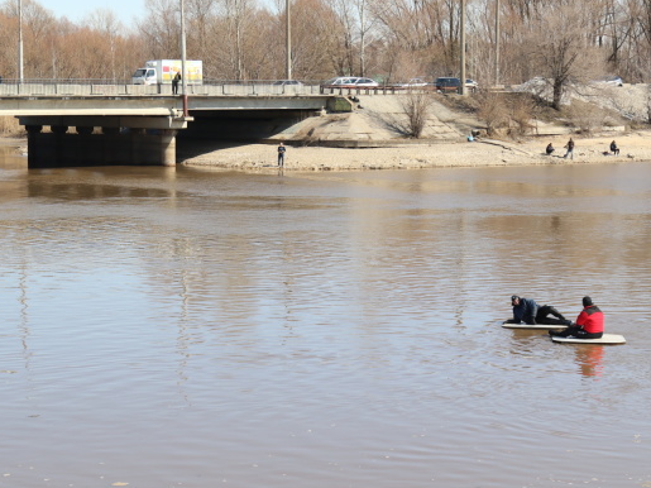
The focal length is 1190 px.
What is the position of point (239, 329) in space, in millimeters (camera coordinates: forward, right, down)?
(23955, -1731, 1718)

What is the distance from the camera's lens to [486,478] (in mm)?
14658

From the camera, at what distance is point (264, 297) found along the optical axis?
91.2ft

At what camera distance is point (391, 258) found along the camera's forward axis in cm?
3491

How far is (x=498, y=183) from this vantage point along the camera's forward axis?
6182cm

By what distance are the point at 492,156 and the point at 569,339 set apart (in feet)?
178

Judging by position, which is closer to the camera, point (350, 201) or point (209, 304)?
point (209, 304)

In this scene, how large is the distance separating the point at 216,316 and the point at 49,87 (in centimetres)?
4310

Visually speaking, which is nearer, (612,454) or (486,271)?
(612,454)

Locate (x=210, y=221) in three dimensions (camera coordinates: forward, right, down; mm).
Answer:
(44588, -4323, -830)

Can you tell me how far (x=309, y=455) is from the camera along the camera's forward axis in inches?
611

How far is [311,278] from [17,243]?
482 inches

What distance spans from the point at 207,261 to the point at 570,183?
32040mm

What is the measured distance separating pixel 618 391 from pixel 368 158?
54.2 metres

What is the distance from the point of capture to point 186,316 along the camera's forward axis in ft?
83.2

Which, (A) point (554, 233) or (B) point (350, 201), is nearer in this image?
(A) point (554, 233)

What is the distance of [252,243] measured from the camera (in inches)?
1503

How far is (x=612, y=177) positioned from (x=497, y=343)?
45.0 metres

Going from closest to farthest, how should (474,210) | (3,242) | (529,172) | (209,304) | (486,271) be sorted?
(209,304) < (486,271) < (3,242) < (474,210) < (529,172)

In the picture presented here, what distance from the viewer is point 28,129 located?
77957 mm

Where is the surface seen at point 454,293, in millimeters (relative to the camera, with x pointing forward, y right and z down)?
(28491, 3057, 1183)

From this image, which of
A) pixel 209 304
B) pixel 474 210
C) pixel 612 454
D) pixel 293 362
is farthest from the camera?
pixel 474 210

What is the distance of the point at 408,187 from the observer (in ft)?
196
